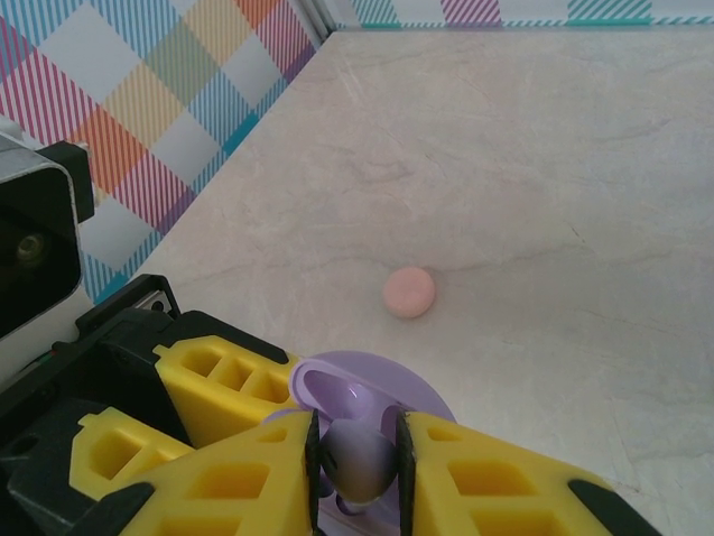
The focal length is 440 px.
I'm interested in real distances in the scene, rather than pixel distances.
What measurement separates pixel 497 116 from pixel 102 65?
50.8 centimetres

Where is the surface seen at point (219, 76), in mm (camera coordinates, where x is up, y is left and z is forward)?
(305, 220, 696)

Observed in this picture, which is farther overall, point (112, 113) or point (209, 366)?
point (112, 113)

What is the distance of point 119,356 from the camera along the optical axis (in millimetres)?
130

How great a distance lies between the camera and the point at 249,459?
0.227 ft

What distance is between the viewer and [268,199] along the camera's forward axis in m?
0.59

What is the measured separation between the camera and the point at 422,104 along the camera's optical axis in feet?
1.82

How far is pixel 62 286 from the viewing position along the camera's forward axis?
0.385 feet

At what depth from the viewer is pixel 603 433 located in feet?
0.98

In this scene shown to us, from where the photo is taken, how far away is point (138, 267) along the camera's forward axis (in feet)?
2.29

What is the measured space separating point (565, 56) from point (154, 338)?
0.53m

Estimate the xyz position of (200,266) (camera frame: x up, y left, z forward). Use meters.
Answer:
(0.002, 0.207, 0.578)

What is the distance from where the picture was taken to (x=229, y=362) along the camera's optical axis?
0.13m

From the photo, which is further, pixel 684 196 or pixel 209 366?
pixel 684 196

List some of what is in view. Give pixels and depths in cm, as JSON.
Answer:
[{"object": "purple earbud", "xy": [359, 460], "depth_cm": 8.6}, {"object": "beige table", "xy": [535, 166], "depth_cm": 43.5}]

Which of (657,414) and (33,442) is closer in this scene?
(33,442)

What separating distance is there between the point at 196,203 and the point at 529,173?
46.8 centimetres
